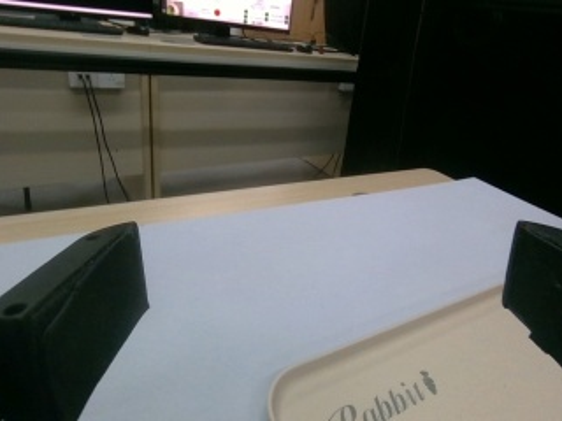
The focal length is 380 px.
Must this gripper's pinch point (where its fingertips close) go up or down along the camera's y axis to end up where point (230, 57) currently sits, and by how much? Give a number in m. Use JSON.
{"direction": "up", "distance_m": 0.539}

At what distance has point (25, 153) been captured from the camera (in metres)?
1.30

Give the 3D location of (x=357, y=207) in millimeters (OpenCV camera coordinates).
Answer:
(108, -4, 539)

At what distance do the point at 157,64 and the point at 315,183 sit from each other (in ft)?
2.67

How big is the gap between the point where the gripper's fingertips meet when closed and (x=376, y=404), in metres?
0.20

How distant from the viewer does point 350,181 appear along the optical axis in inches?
27.05

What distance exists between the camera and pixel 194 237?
42.0 cm

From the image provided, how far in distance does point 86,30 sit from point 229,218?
50.01 inches

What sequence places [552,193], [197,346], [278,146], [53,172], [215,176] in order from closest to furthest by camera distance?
[197,346], [552,193], [53,172], [278,146], [215,176]

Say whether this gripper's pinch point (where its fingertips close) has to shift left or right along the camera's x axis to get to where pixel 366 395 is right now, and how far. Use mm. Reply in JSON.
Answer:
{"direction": "right", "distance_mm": 48}

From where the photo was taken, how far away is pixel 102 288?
74 mm

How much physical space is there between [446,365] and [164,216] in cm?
36.6

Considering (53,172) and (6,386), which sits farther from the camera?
(53,172)

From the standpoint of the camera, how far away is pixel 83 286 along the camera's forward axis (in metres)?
0.07

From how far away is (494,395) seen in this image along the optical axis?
277mm

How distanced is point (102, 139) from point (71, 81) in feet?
0.74

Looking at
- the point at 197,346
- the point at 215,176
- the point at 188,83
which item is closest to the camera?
the point at 197,346

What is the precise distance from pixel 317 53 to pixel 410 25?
1.285 ft

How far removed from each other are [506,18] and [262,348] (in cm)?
134.1

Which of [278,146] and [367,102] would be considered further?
[278,146]

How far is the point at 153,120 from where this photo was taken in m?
1.49

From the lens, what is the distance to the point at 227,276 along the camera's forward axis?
14.49 inches

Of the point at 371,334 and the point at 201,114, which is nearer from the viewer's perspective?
the point at 371,334

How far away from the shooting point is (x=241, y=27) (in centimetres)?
183.4

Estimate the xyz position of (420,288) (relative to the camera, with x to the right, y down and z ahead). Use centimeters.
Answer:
(14.4, 8.0, 38.9)

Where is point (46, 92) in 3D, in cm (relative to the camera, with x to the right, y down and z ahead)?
(-76.5, -38.7, 124.6)

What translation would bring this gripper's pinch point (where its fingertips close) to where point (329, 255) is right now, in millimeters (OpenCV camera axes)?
(42, 42, 310)
